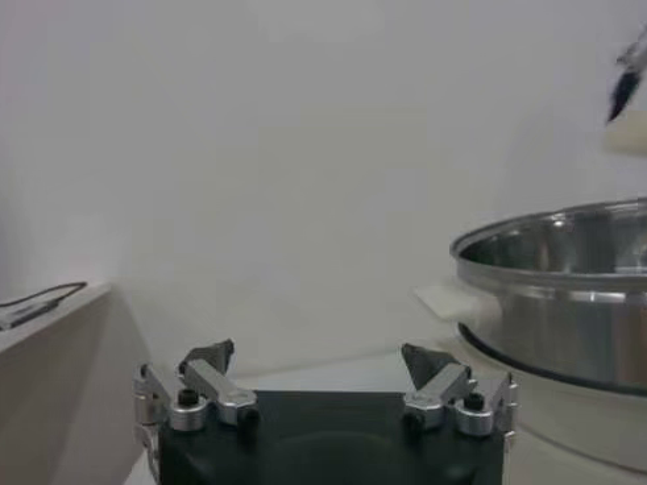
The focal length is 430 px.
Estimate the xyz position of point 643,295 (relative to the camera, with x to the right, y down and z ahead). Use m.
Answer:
(0.177, 0.029, 0.246)

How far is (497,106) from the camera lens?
65.5 centimetres

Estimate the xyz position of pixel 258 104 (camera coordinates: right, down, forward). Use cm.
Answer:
(-9.8, -20.7, 64.9)

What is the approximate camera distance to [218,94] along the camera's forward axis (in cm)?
64.6

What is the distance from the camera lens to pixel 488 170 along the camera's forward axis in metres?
0.67

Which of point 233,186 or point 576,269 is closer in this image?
point 576,269

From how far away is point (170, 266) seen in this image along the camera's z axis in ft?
2.24

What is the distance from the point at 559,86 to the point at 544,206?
176mm

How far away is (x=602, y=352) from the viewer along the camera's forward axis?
10.37 inches

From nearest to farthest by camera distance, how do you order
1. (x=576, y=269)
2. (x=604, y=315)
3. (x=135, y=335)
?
(x=604, y=315) → (x=576, y=269) → (x=135, y=335)

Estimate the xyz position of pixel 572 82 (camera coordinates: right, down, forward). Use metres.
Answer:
(0.364, -0.235, 0.650)

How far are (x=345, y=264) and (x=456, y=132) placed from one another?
259mm

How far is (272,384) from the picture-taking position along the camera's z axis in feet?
2.21

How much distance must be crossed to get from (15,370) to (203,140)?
0.51 metres

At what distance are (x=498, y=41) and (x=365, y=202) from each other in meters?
0.30

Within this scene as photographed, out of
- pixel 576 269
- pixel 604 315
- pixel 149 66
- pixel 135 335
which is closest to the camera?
pixel 604 315

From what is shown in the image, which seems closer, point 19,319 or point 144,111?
point 19,319

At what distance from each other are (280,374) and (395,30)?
0.55 m

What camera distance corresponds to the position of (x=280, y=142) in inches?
25.90

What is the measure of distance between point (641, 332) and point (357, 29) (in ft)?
1.79

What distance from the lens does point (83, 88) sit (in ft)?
2.10

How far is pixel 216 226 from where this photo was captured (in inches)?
26.57
